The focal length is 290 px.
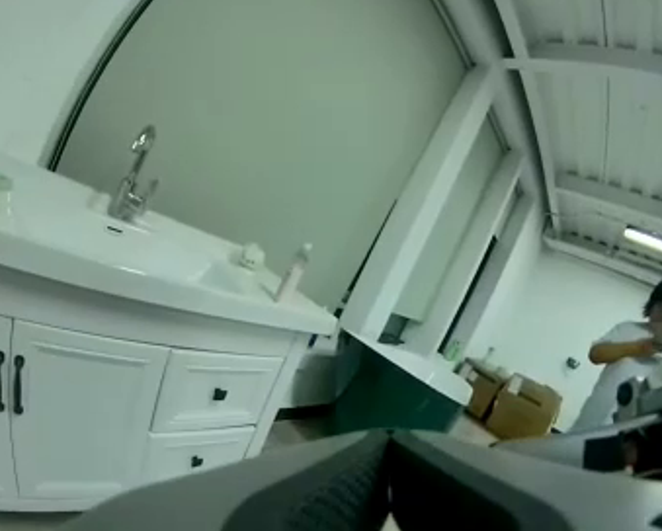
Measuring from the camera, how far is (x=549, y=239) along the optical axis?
3.50m

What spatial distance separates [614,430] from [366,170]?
63.80 inches

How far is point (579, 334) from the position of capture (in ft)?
9.96

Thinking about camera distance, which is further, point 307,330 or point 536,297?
point 536,297

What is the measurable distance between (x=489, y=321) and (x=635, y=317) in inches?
85.99

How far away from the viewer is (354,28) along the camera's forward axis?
3.977 feet

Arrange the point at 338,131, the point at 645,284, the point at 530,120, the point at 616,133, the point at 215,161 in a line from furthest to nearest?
1. the point at 645,284
2. the point at 530,120
3. the point at 616,133
4. the point at 338,131
5. the point at 215,161

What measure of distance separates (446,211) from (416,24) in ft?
4.34

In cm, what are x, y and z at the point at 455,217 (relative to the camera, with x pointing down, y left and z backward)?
(-41.4, -102.3, -228.6)

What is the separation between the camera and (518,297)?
11.929 feet

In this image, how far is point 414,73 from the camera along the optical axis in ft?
4.98

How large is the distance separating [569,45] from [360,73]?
1481mm

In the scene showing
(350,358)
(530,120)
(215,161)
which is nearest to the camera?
(215,161)

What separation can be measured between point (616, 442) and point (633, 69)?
86.85 inches

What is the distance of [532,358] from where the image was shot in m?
3.35

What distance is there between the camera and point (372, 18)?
1.23 meters

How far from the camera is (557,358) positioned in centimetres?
314.0

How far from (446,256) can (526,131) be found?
141.5 cm

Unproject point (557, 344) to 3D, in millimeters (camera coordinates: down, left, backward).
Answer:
(1072, -3069, -3186)

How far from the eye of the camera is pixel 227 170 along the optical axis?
45.92 inches

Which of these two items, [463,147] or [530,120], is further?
[530,120]

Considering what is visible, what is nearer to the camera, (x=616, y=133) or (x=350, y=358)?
(x=350, y=358)

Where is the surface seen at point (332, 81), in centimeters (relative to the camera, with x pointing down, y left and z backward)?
(-85.7, 1.7, -127.3)
